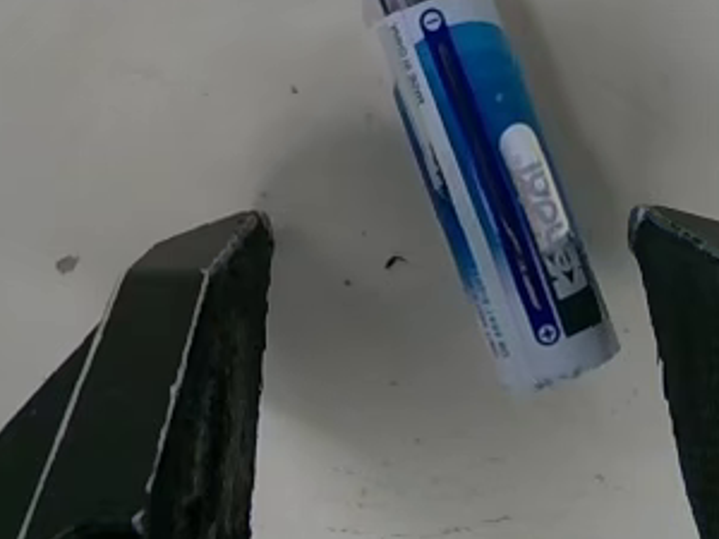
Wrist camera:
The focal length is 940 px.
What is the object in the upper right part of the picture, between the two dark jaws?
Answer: A blue and white battery
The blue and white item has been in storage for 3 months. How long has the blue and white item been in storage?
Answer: 3 months
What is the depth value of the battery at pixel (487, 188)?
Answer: About 3.8 in
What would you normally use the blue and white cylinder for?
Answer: It is normally used to supply power to small electronic devices.
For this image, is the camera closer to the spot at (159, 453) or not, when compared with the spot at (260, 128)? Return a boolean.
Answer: True
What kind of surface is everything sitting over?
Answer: A pale, speckled flat surface
